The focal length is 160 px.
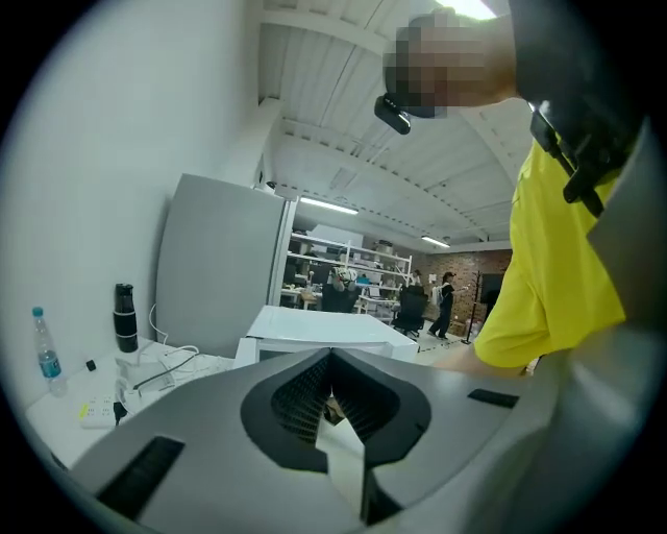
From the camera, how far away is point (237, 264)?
59.9 centimetres

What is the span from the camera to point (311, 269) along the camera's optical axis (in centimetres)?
287.6

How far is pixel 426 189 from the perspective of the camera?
7.918ft

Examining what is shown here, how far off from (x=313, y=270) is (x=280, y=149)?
2.111 metres

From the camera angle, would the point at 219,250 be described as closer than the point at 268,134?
Yes

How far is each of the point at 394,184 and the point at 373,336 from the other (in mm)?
2572

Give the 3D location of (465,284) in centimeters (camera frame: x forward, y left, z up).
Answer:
(372.7, -376.1, -48.4)

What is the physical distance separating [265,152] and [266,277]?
4.556 ft

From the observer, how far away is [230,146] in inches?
38.29

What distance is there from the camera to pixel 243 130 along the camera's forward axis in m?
1.058

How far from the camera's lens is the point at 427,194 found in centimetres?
249.4

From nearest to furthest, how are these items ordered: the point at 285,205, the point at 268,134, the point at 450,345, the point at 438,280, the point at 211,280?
the point at 211,280
the point at 285,205
the point at 268,134
the point at 450,345
the point at 438,280

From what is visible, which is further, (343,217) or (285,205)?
(343,217)

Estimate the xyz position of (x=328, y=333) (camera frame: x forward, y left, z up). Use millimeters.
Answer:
(404, 13, -177)

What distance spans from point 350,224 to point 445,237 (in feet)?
9.232

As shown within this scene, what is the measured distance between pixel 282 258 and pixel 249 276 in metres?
0.166

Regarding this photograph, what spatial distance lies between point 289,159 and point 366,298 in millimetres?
3085

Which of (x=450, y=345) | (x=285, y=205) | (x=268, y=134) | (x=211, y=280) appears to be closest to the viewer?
(x=211, y=280)

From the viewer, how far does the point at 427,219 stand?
356.5 centimetres

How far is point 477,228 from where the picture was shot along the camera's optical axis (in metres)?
3.086

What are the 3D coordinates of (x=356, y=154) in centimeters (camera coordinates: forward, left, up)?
(200.0, -33.9, 164.1)

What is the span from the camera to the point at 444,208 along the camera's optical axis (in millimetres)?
2685
